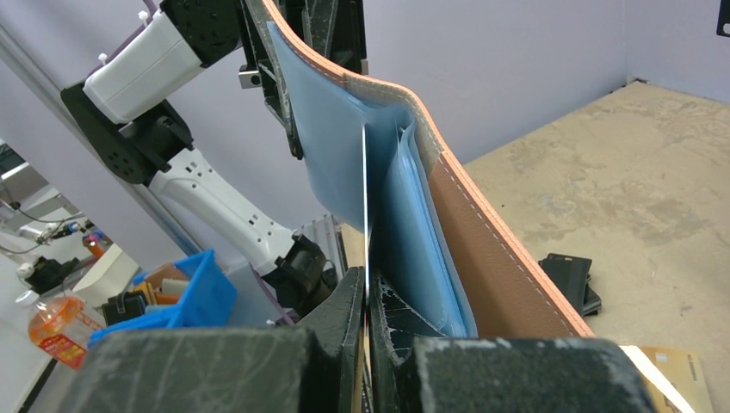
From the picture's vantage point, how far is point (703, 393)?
1.048ft

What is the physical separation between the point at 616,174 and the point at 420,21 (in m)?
0.434

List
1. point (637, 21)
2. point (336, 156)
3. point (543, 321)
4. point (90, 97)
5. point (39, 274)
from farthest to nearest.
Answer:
point (39, 274)
point (637, 21)
point (90, 97)
point (336, 156)
point (543, 321)

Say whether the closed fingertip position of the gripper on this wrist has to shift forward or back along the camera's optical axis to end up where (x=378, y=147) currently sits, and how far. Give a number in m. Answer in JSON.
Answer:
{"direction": "back", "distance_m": 0.026}

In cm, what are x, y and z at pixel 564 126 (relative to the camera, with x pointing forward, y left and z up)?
(76.2, -39.4, 17.4)

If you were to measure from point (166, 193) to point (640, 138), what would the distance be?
29.69 inches

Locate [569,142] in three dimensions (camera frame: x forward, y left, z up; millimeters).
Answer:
(713, -379, 133)

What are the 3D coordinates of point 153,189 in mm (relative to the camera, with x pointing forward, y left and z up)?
(479, 282, 28)

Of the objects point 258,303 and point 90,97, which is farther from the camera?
point 258,303

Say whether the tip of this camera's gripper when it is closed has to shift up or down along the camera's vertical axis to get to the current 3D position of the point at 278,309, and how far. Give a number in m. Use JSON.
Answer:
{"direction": "down", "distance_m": 0.153}

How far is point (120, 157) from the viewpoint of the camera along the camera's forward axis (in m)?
0.440

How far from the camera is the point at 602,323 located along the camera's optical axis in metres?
0.429

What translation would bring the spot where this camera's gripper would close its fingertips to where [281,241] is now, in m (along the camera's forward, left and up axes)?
(0.385, 0.128, -0.016)

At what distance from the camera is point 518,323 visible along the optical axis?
0.297 feet

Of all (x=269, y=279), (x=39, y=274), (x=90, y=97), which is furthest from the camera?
(x=39, y=274)

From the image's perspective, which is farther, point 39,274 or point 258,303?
point 39,274

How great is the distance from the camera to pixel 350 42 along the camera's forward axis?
0.683ft

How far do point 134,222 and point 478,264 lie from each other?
89.1cm

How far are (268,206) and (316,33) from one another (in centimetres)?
69.2

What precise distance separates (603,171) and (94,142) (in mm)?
735

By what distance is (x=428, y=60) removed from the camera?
2.405 ft

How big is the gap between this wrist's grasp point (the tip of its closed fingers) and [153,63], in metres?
0.331

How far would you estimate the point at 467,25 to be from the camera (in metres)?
0.713

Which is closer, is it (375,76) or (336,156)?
(336,156)

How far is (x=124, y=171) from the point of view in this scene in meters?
0.457

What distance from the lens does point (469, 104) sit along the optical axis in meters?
0.793

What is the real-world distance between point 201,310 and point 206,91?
1.305 ft
